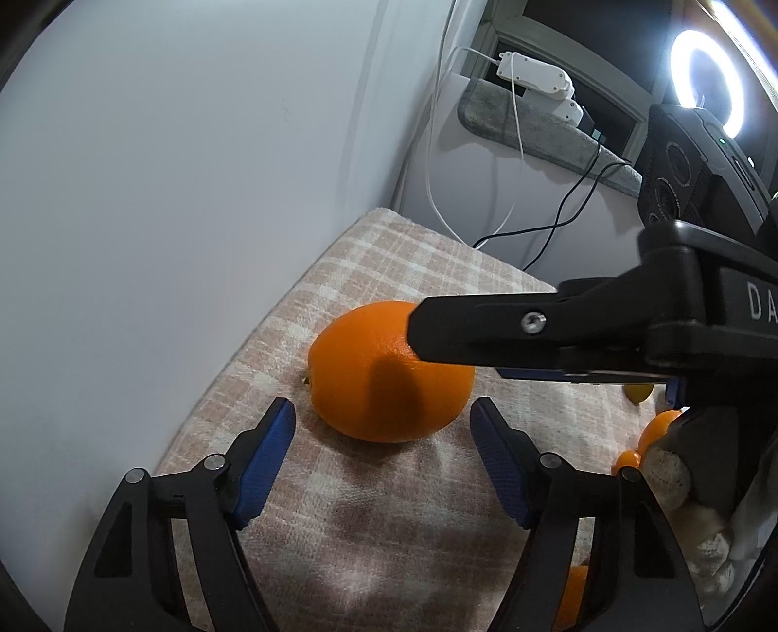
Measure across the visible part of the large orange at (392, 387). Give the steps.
Physical size ≈ 6.3 cm
Opposite edges: (332, 323), (434, 432)
Size in the image = √((434 − 332)² + (432 − 323)²) = 149 px
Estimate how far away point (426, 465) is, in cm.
13.4
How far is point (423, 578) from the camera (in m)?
0.092
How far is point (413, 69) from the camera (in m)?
0.221
